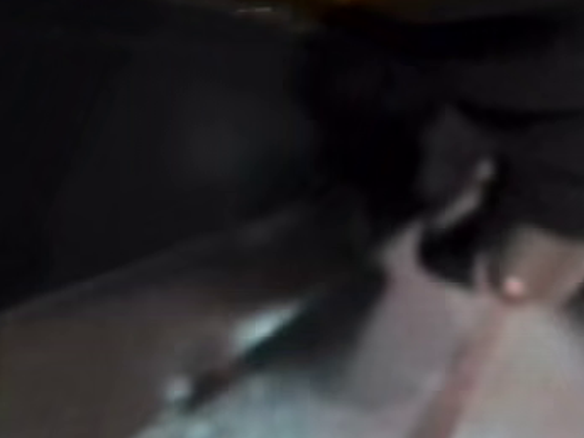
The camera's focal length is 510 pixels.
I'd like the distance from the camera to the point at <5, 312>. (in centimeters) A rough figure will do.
6 centimeters

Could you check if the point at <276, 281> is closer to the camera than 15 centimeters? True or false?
True

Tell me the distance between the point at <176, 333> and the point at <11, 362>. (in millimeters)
23 millimeters

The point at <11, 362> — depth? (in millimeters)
58 millimeters

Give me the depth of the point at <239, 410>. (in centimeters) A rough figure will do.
7 centimeters

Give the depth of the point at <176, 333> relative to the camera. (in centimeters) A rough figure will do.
7 centimeters

